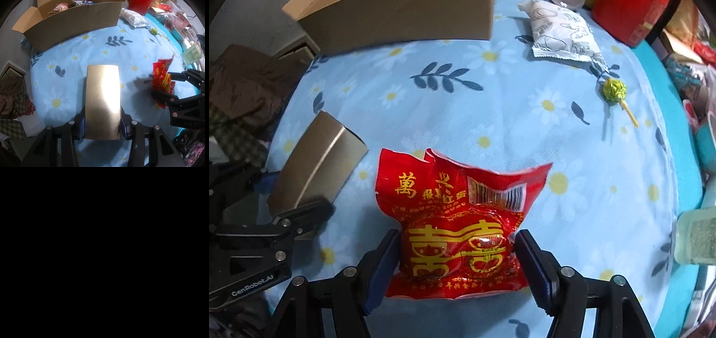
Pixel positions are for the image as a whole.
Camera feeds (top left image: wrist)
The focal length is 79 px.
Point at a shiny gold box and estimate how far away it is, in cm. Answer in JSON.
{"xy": [103, 101], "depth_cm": 9.6}
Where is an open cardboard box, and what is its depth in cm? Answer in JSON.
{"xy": [72, 23], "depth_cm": 11.5}
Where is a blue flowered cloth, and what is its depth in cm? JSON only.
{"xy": [76, 54], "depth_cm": 14.5}
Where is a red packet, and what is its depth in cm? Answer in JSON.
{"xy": [162, 78], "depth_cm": 10.4}
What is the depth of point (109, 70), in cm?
10.6
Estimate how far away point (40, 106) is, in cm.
11.1
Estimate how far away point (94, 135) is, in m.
0.084
